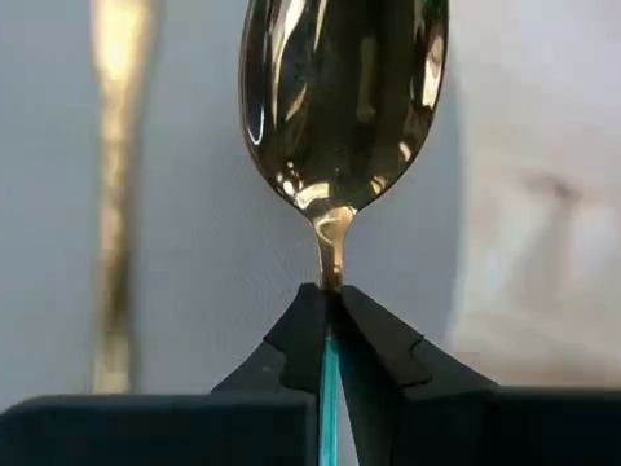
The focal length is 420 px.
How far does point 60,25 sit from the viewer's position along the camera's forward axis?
4.26 inches

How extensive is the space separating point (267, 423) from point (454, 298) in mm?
108

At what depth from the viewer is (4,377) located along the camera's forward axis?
11.6 centimetres

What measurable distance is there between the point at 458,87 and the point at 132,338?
120 mm

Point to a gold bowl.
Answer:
[339, 91]

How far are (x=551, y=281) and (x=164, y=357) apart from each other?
0.121 m

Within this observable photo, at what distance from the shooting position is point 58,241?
11.4cm

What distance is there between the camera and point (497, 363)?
5.33 inches

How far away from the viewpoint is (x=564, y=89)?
128 mm

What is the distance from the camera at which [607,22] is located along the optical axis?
12.7 cm

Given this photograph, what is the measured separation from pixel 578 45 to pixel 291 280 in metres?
0.110

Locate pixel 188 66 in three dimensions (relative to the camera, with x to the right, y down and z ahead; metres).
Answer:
(-0.034, -0.046, 0.114)

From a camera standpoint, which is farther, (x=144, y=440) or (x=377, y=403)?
(x=377, y=403)

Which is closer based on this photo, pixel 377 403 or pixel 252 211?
pixel 377 403

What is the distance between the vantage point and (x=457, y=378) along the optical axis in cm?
6.2

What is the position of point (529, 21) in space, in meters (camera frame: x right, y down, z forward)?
(0.064, -0.062, 0.124)

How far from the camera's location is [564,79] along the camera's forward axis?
0.128 m

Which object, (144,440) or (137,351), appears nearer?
(144,440)
